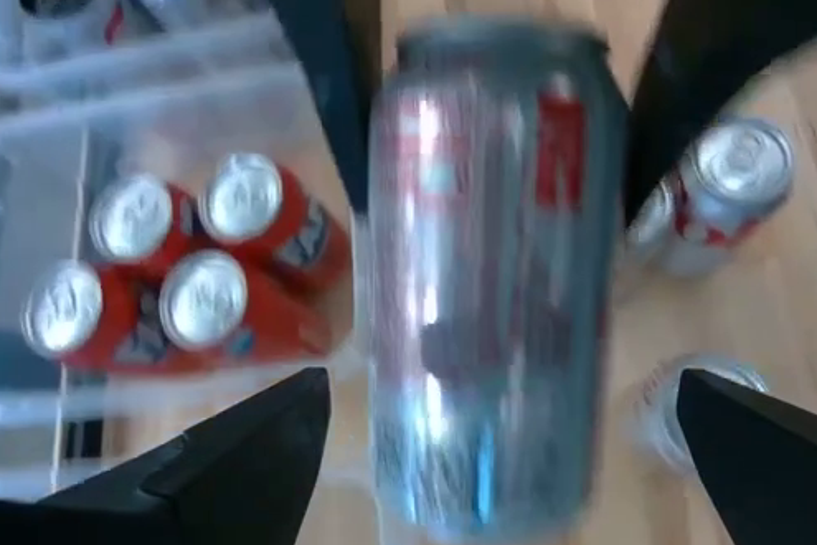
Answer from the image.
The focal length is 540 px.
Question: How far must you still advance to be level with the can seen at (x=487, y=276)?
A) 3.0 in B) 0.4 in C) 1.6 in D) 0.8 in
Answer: D

